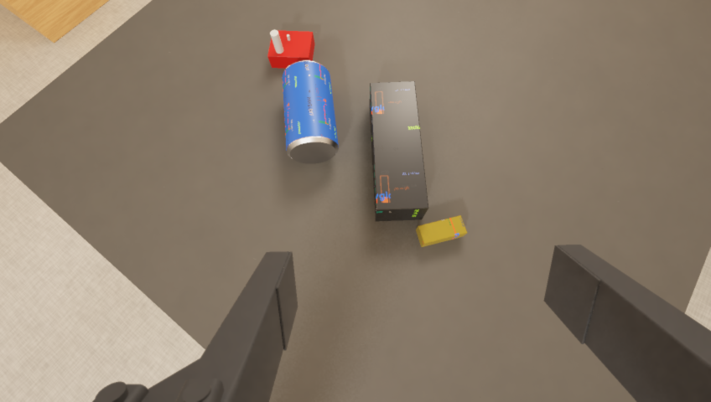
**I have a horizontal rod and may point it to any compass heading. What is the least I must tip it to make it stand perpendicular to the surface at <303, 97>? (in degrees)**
87

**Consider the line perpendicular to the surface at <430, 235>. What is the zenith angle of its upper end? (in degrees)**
0

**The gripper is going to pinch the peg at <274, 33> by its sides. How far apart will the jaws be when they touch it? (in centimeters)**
1.2

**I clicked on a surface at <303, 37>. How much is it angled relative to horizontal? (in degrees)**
0

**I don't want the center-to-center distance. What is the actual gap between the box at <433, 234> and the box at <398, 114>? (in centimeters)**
1.1

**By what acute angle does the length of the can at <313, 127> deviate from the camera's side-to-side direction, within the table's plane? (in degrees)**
83

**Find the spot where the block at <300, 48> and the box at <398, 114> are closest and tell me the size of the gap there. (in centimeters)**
11.1

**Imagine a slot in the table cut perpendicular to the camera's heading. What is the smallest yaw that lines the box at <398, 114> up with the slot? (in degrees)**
88

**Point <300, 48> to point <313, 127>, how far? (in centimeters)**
16.9

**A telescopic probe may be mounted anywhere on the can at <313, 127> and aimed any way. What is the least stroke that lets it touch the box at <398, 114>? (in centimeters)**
4.4

